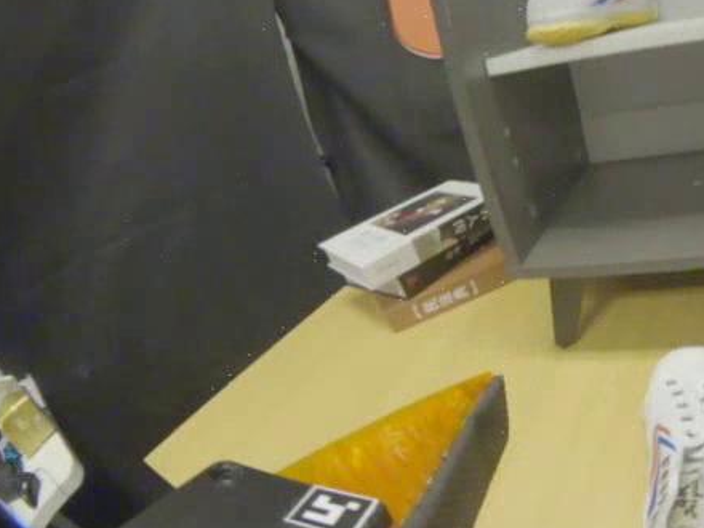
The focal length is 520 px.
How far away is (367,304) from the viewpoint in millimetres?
288

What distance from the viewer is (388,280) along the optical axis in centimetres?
23.6

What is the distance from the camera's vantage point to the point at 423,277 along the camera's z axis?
0.244 m

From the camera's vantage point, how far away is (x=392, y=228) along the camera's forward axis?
0.868ft

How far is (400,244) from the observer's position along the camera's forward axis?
9.34 inches

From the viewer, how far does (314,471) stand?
0.315 feet
